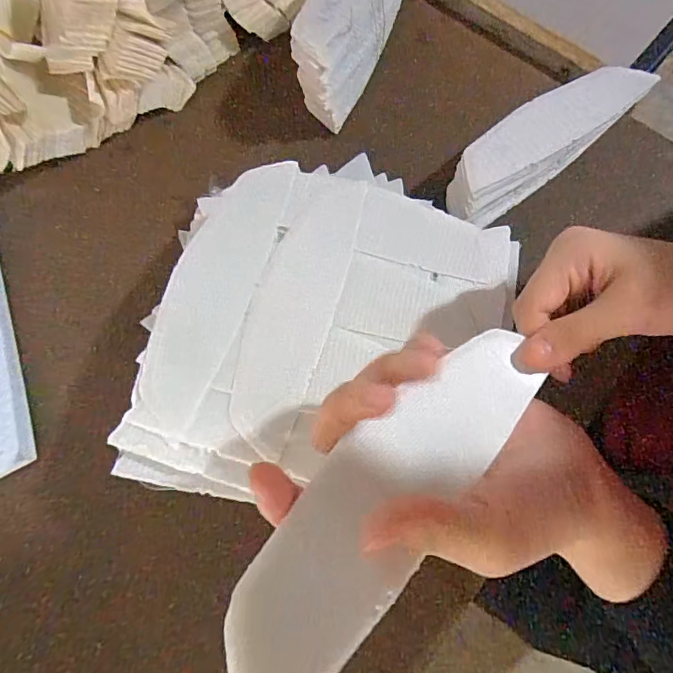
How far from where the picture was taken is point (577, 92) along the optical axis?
1.174 feet

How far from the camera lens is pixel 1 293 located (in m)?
0.411

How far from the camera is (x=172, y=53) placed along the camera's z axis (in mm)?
427

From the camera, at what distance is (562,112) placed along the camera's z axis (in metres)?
0.356

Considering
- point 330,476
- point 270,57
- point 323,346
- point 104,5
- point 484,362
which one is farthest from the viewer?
point 270,57

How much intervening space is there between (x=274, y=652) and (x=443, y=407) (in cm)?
10.2

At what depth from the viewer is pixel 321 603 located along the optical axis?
183 mm

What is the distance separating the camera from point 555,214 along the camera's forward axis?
1.265ft

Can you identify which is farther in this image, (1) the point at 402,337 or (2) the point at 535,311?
(1) the point at 402,337

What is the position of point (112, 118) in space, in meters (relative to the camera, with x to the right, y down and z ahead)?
(-0.183, -0.184, 0.418)

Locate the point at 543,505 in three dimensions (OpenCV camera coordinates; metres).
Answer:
(0.081, 0.062, 0.201)

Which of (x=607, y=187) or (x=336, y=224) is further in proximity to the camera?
(x=607, y=187)

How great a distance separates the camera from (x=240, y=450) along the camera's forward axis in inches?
11.56

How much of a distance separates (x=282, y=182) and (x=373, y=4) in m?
0.186

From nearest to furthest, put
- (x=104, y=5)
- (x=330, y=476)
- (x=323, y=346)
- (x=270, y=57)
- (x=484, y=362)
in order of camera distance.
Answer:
(x=330, y=476) < (x=484, y=362) < (x=323, y=346) < (x=104, y=5) < (x=270, y=57)

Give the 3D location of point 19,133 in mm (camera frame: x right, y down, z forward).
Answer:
(-239, -159, 398)

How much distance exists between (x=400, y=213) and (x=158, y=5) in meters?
0.267

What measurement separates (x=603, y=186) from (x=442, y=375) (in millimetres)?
270

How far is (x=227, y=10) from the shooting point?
42.1 centimetres

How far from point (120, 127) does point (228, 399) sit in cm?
28.3

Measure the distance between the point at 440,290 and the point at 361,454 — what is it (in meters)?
0.141

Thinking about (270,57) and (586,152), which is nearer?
(586,152)

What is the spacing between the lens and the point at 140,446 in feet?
0.977
